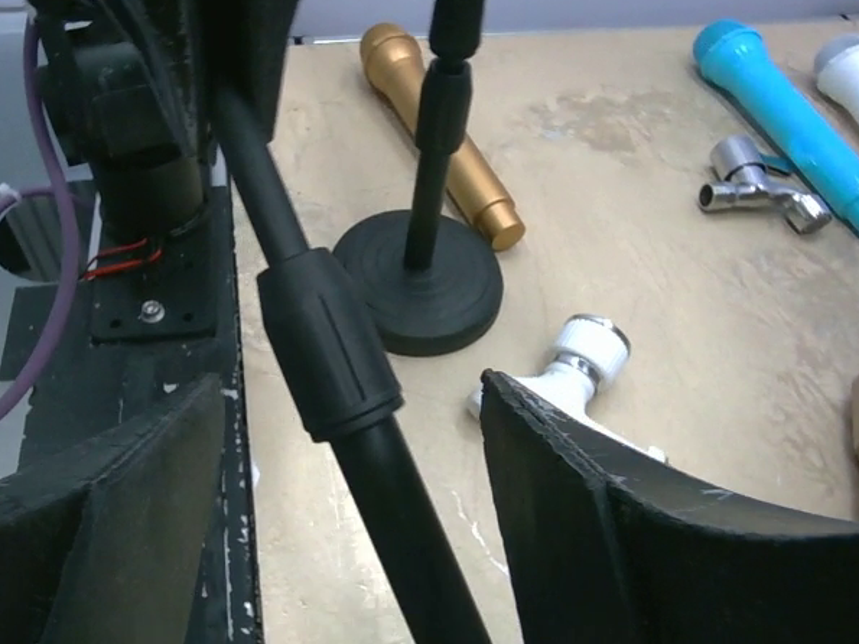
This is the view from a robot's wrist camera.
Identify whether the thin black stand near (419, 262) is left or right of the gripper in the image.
Right, judging by the image.

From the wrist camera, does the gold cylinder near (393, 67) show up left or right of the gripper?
From what I can see, right.

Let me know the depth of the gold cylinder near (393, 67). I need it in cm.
About 48.7 centimeters.

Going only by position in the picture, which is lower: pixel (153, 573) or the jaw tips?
Pixel (153, 573) is lower in the picture.

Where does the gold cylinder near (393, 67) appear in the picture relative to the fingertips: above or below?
The gold cylinder near (393, 67) appears above the fingertips in the picture.

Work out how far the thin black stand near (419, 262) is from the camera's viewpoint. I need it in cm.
It's roughly 37.3 centimeters from the lens.

